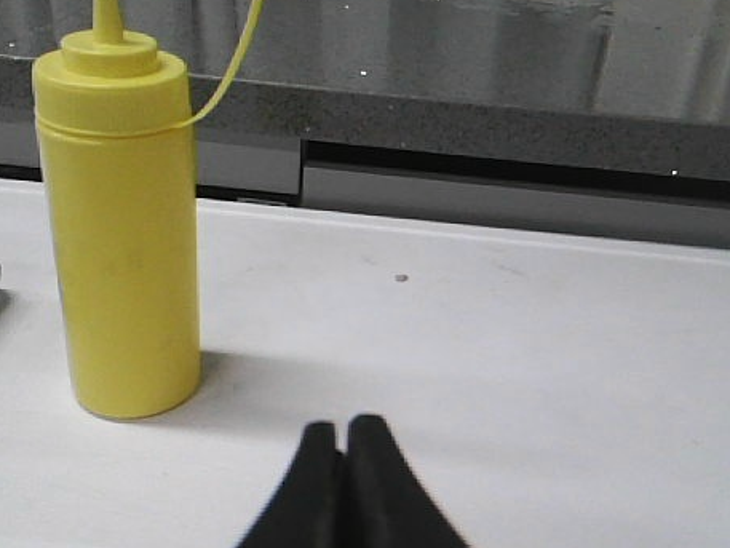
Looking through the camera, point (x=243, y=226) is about 22.2 inches away.
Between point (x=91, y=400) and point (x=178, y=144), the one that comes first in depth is point (x=178, y=144).
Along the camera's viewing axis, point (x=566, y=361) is 17.7 inches out.
